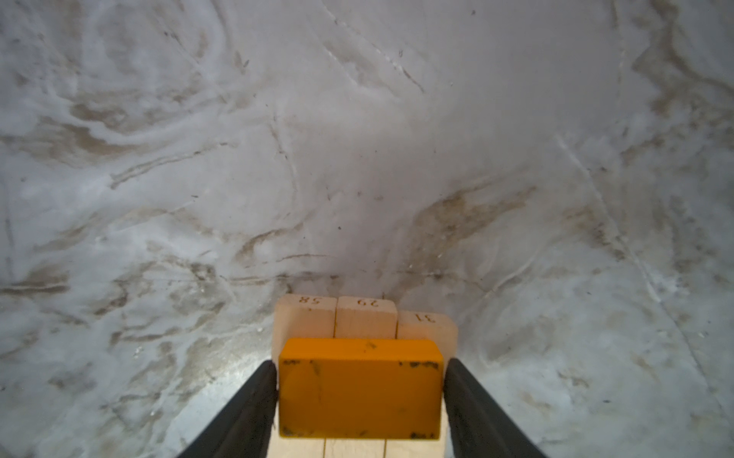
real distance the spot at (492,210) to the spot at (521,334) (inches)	2.2
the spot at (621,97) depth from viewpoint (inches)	4.5
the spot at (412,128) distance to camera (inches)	4.5
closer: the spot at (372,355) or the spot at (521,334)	spot at (372,355)
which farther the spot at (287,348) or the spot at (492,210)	spot at (492,210)
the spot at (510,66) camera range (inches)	4.4
